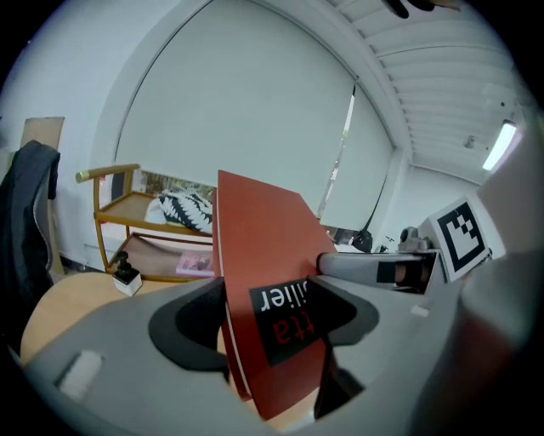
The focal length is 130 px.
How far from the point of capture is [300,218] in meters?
0.15

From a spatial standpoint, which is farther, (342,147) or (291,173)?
(342,147)

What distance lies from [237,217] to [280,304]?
0.08m

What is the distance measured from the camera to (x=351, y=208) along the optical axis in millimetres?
1610

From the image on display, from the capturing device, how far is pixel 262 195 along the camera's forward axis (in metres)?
0.14

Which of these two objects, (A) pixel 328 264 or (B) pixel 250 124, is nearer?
(A) pixel 328 264

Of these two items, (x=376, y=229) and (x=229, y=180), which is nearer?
(x=229, y=180)

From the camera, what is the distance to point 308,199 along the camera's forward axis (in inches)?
46.56

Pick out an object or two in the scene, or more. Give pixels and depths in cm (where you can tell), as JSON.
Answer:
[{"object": "rack", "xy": [110, 209]}, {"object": "book", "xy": [258, 255], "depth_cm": 9.8}, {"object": "table", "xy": [59, 312]}]

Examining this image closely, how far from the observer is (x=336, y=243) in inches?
73.10

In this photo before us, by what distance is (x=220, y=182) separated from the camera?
0.413 feet

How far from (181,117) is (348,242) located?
267.0 centimetres

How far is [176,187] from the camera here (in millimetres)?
777

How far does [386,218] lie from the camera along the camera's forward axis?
2.01m

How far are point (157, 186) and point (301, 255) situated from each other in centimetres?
108.0

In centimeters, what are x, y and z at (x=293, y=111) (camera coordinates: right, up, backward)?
(20.3, 79.3, -82.8)

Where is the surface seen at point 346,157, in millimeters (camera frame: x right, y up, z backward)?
(878, 638, -1226)

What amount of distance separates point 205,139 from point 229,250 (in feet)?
2.76
